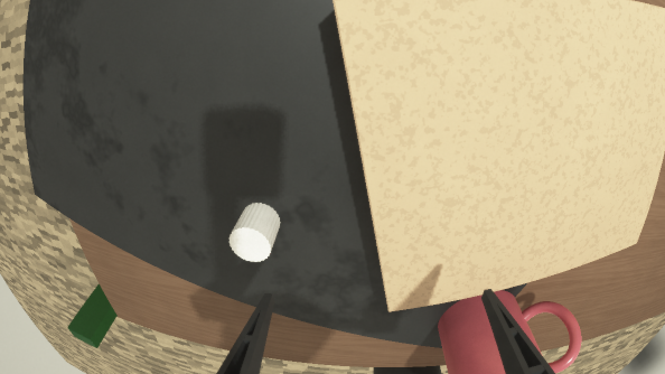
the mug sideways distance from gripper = Right 3.1 in.
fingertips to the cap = Left 2.7 in, then up 0.1 in, then forward 1.8 in.
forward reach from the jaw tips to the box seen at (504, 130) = 1.7 in.
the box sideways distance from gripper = Right 2.4 in.
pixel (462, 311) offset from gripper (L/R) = Right 3.0 in.
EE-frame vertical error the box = Up 2.5 in.
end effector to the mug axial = 0.6 in.
